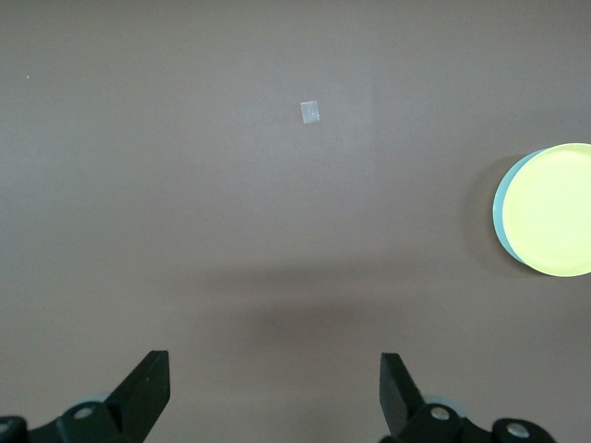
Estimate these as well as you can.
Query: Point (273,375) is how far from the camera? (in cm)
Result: 56.1
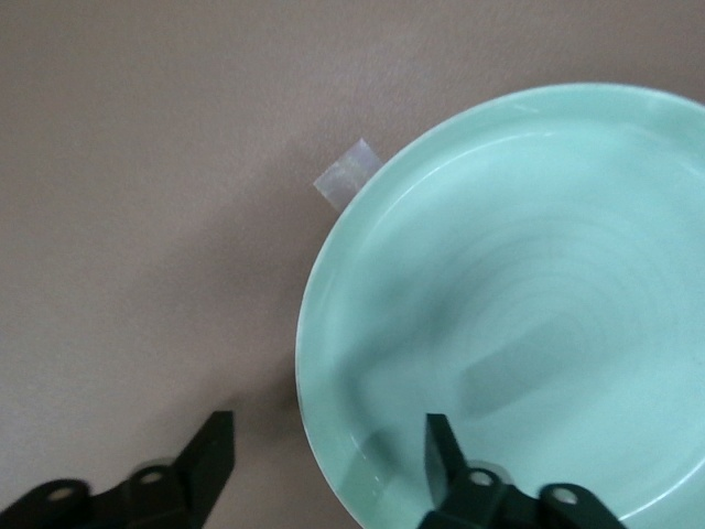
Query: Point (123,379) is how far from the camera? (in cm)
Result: 16.3
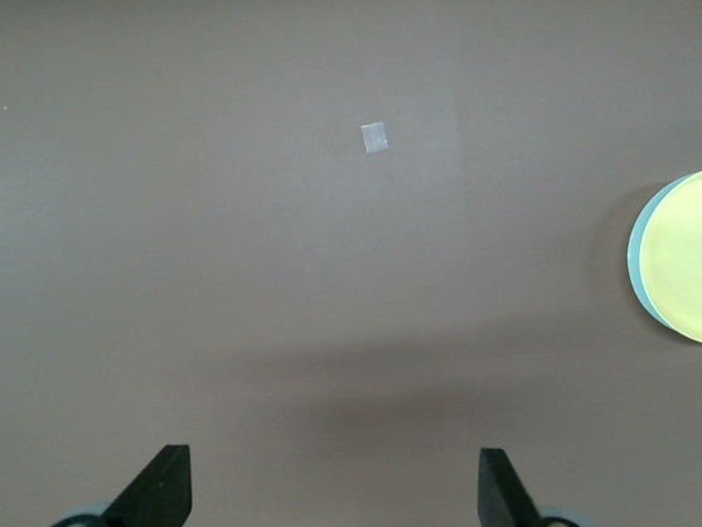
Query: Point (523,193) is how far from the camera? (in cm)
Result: 52.3
